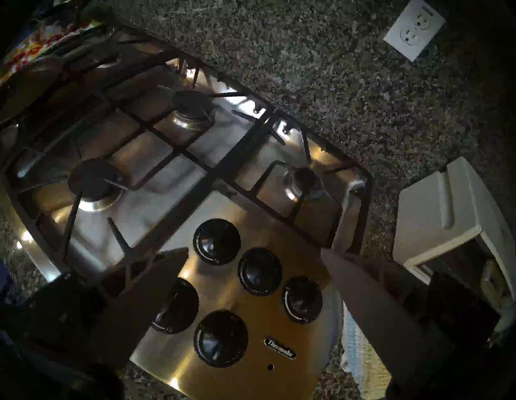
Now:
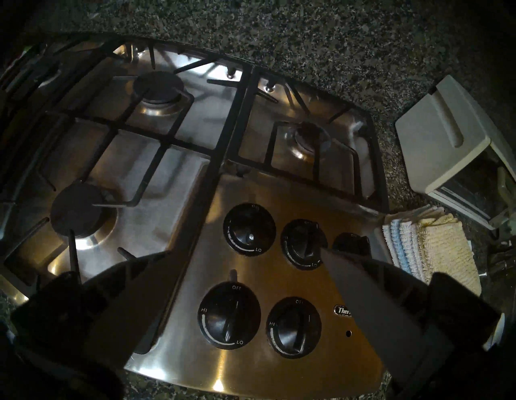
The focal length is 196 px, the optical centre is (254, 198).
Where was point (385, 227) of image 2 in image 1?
hidden
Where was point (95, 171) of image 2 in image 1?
[117, 154]
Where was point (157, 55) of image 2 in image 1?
[201, 77]
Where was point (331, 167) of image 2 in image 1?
[312, 214]
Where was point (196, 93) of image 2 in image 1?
[223, 118]
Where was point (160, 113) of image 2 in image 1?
[186, 126]
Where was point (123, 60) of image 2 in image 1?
[172, 72]
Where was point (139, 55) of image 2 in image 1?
[188, 71]
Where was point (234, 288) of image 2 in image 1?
[183, 284]
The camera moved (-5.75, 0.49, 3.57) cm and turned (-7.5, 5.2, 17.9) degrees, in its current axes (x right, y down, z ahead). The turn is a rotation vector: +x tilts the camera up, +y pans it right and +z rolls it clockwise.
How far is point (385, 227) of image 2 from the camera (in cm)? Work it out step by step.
Same point in image 1: hidden, so can't triangulate
Depth ≈ 29.0 cm
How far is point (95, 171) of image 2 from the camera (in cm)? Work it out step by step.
Same point in image 1: (117, 154)
Lens distortion: too large to triangulate
Depth ≈ 23.7 cm
